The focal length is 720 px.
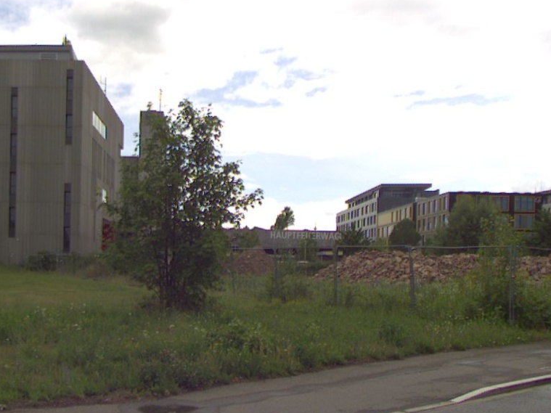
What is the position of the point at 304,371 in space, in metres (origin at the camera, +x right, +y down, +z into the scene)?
(0.39, 2.21, 10.05)

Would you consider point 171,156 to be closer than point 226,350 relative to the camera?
No

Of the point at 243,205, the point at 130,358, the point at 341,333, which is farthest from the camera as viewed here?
the point at 243,205

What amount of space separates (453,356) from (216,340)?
413 cm

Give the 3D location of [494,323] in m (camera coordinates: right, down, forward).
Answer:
(4.40, 2.30, 15.19)

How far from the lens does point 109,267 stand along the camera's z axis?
16987 mm

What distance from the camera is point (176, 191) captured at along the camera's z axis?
17.0m

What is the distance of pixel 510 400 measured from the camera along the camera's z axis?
8.77 meters

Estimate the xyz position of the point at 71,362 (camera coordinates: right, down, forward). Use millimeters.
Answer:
(-2666, 1955, 9065)

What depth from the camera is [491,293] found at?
1735 cm

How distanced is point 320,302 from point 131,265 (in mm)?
7549

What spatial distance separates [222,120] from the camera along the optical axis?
18.8m

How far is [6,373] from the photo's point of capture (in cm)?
790

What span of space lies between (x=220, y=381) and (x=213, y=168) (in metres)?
10.4

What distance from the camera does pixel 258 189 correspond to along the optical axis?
1804 cm

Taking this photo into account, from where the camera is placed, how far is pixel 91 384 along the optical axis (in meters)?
7.81

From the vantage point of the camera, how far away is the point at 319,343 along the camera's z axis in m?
10.5

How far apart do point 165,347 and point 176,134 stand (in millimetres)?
9313

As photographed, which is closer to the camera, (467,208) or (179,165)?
(179,165)

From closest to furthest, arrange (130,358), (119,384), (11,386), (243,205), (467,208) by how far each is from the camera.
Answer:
1. (11,386)
2. (119,384)
3. (130,358)
4. (243,205)
5. (467,208)

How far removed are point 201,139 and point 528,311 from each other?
8553 mm

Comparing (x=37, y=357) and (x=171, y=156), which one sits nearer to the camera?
(x=37, y=357)

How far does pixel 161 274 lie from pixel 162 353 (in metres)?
8.42
